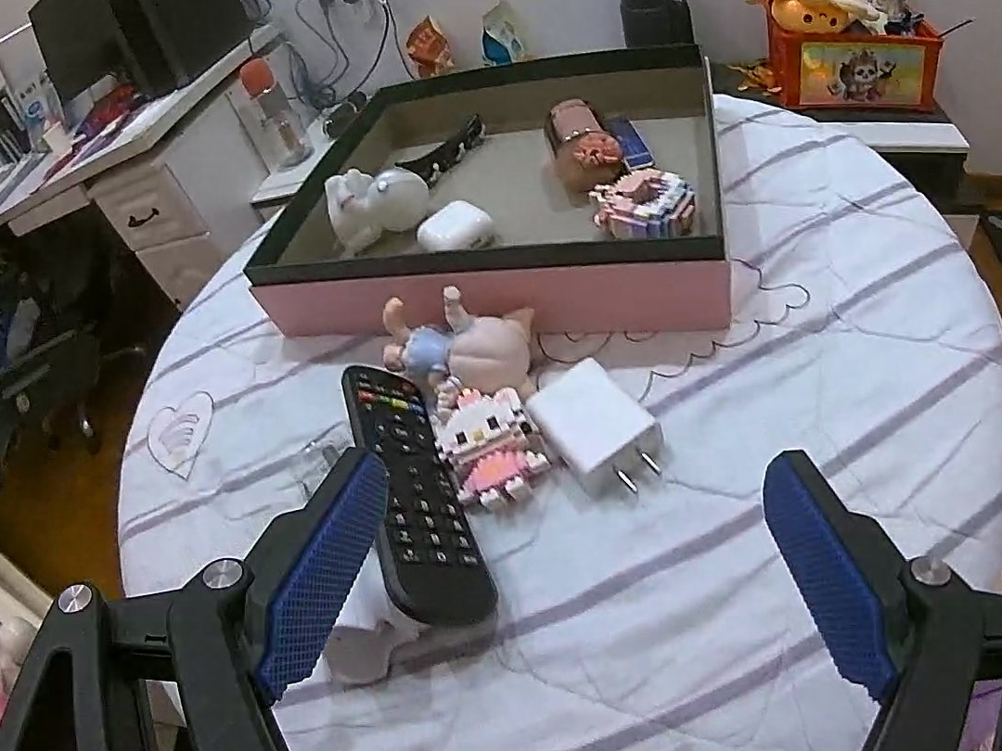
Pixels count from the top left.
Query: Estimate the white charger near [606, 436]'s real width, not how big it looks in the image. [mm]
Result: around 40 mm
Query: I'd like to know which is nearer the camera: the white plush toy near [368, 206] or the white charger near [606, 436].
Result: the white charger
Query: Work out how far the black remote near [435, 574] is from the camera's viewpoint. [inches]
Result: around 7.4 in
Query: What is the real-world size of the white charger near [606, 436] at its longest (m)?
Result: around 0.055 m
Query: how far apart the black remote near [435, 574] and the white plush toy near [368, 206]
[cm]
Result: around 25.2 cm
